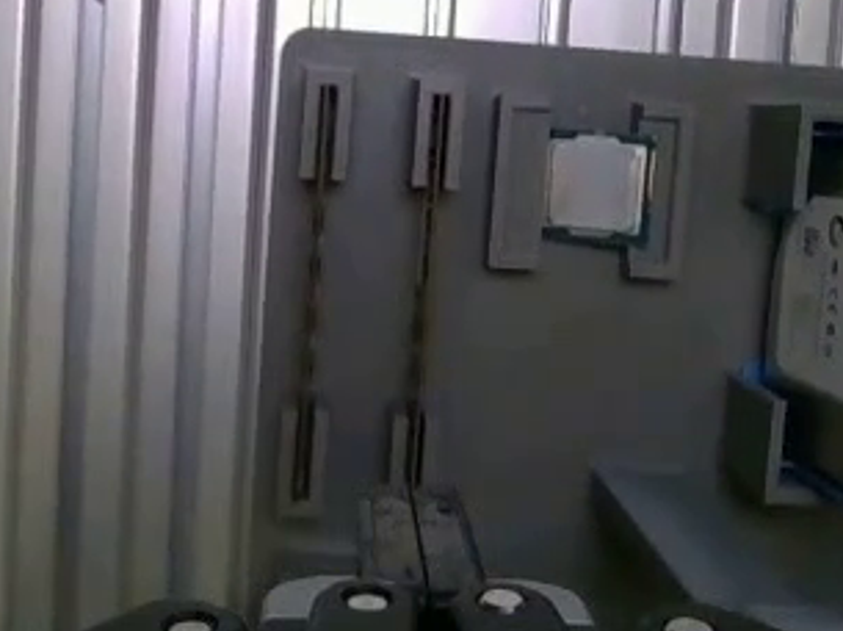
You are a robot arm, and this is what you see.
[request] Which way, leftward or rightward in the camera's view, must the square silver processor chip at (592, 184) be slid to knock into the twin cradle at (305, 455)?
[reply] leftward
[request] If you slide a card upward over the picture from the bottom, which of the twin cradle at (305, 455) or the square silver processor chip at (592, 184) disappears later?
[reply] the square silver processor chip
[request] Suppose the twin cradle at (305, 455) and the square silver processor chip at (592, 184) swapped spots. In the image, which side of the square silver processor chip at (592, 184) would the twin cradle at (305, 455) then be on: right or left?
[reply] right
